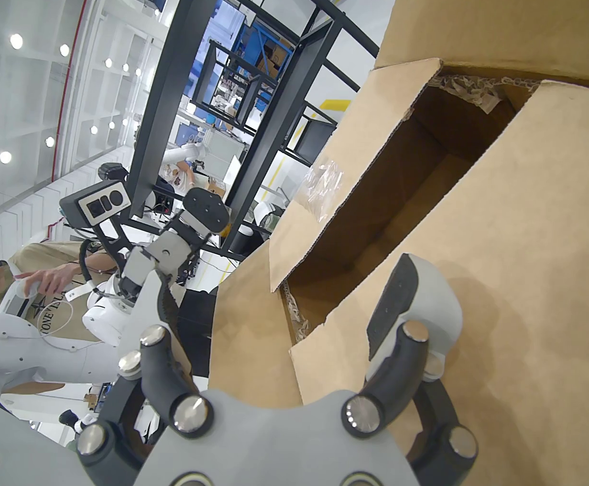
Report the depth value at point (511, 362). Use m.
approx. 0.084 m

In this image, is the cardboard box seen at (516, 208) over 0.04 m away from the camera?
yep

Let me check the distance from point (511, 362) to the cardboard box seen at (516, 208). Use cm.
approx. 6.3 cm

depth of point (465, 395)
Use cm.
approx. 9.2 cm

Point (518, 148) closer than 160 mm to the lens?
yep

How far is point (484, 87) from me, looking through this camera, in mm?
approx. 139 mm

